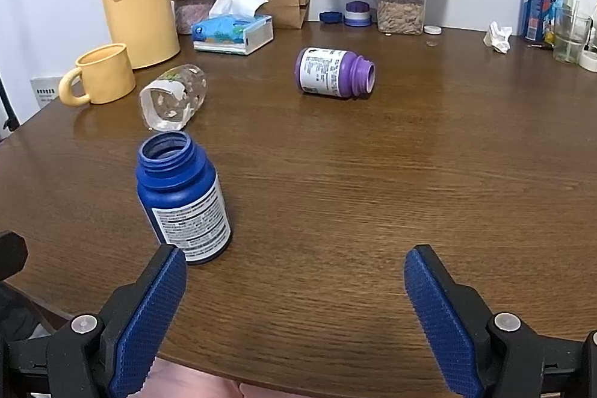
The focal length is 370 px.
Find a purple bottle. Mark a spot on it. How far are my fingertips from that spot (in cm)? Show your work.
Where the fingertips would meet: pixel (298, 252), depth ~ 12.9 cm
Purple bottle: pixel (322, 71), depth ~ 47.1 cm
Ahead = object depth - fingertip depth = 47.1 - 12.9 = 34.2 cm
Right of the fingertips ~ 3.4 cm
Down from the fingertips ~ -13.8 cm
Distance = sqrt(ahead**2 + right**2 + down**2) = sqrt(34.2**2 + 3.4**2 + (-13.8)**2) = 37.0 cm
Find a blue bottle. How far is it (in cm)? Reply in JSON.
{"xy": [179, 188], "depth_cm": 24.6}
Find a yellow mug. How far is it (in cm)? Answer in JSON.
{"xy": [105, 71], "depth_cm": 53.4}
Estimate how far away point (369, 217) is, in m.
0.314
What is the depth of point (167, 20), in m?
0.665
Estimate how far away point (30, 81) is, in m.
1.208
